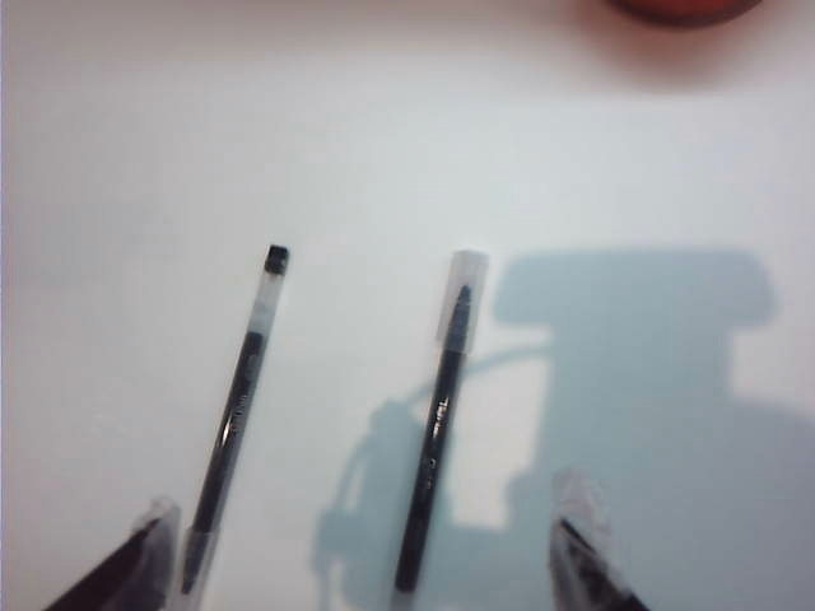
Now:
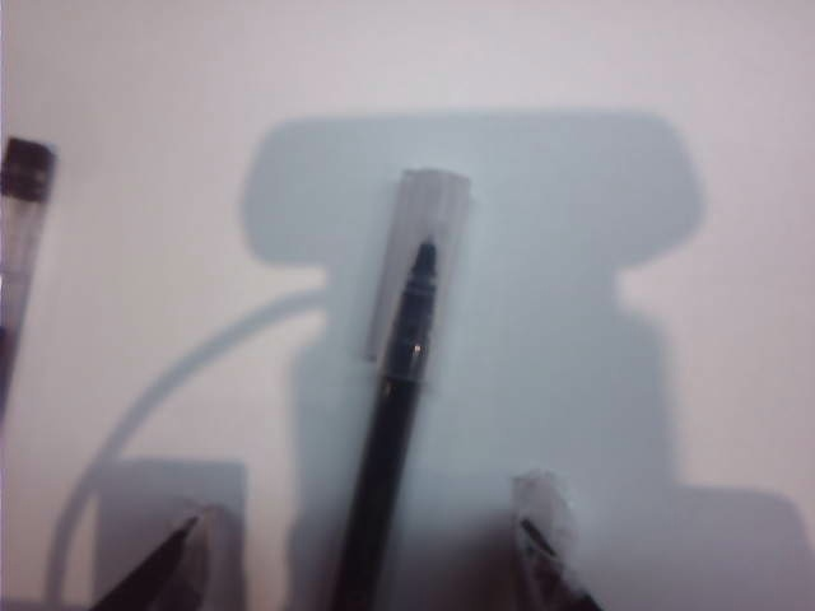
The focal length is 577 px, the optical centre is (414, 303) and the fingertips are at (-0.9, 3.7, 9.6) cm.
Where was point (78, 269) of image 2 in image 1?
[298, 306]
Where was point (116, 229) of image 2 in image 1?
[316, 286]
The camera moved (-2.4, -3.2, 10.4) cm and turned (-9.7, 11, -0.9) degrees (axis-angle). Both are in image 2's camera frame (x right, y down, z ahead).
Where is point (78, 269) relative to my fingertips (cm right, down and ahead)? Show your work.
In image 1: (298, 306)
Lens distortion: small
Without the rotation = (298, 306) rotated by (9.7, -11, 0.9) degrees = (174, 201)
Parallax in x = 174 - 78 = 96 px
Pixels from centre = 174 - 414 = -240 px
Depth = (focal length * move right - pixels from centre * move ahead) / parallax = (577 * (-2.4) - (-240) * 10.4) / 96 = (-1384.8 - (-2496)) / 96 = 1111.2 / 96 = 11.6 cm
Right of the camera = (x - centre x) * depth / focal length = (78 - 414) * 11.6 / 577 = -6.8 cm
Down from the camera = (y - centre y) * depth / focal length = (269 - 303) * 11.6 / 577 = -0.7 cm
From the fingertips = (right, down, depth) - fingertips = (-6.8, -0.7, 11.6) - (-0.9, 3.7, 9.6) = (-5.9, -4.4, 2.0) cm
Is that point where the fingertips would close? no
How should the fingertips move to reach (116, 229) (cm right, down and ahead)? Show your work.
In image 1: (316, 286)
Lens distortion: small
Without the rotation = (316, 286) rotated by (9.7, -11, 0.9) degrees = (194, 180)
Parallax in x = 194 - 116 = 78 px
Pixels from centre = 194 - 414 = -220 px
Depth = (focal length * move right - pixels from centre * move ahead) / parallax = (577 * (-2.4) - (-220) * 10.4) / 78 = (-1384.8 - (-2288)) / 78 = 903.2 / 78 = 11.6 cm
Right of the camera = (x - centre x) * depth / focal length = (116 - 414) * 11.6 / 577 = -6.0 cm
Down from the camera = (y - centre y) * depth / focal length = (229 - 303) * 11.6 / 577 = -1.5 cm
From the fingertips = (right, down, depth) - fingertips = (-6.0, -1.5, 11.6) - (-0.9, 3.7, 9.6) = (-5.1, -5.2, 2.0) cm
Is that point where the fingertips would close? no
